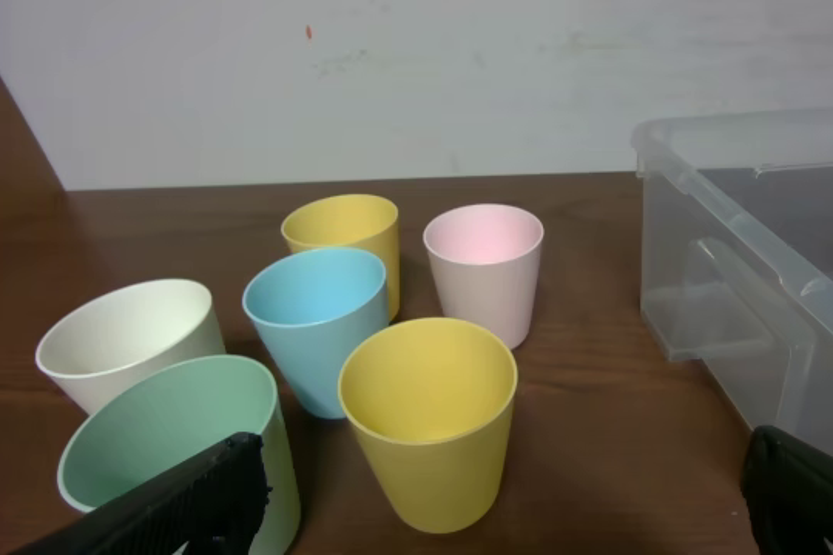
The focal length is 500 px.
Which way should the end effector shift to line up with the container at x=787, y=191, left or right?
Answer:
Right
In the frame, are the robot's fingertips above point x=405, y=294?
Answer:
No
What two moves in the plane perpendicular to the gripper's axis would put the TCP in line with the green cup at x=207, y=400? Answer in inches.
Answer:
5.3 in to the left, then 3.2 in down
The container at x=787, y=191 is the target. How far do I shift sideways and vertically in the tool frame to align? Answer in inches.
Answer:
8.2 in to the right, then 1.1 in down
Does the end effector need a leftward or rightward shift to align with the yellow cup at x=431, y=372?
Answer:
Left
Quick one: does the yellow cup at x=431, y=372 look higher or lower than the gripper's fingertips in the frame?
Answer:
Higher
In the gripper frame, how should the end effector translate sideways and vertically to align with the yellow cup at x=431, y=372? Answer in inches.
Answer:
1.2 in to the left, then 3.2 in down
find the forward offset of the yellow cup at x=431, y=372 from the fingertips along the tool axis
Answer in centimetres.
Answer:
About 13.5 cm
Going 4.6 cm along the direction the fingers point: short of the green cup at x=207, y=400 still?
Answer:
Yes
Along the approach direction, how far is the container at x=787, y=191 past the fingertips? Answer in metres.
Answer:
About 0.273 m
